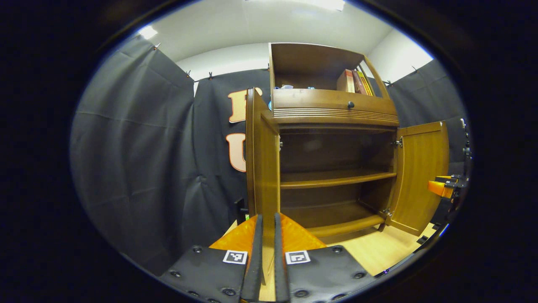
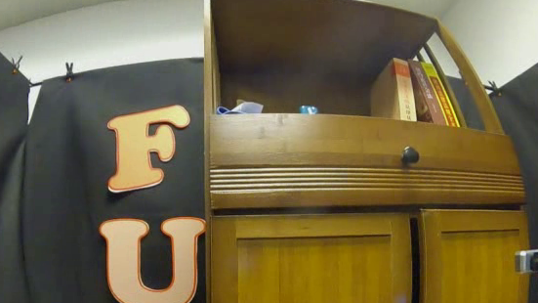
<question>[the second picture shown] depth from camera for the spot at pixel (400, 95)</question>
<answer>approx. 0.715 meters</answer>
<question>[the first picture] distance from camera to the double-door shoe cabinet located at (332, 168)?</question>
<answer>approx. 0.758 meters</answer>
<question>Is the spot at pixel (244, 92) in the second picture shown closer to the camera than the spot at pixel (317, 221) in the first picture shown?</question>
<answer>no</answer>
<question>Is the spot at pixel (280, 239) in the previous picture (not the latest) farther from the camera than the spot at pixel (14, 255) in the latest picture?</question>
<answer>no</answer>
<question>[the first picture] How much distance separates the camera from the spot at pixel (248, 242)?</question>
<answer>approx. 0.078 meters</answer>
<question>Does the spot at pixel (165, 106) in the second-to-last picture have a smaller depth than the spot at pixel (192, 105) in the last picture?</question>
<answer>yes</answer>
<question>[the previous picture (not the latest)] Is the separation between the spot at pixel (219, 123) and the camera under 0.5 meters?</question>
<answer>no</answer>
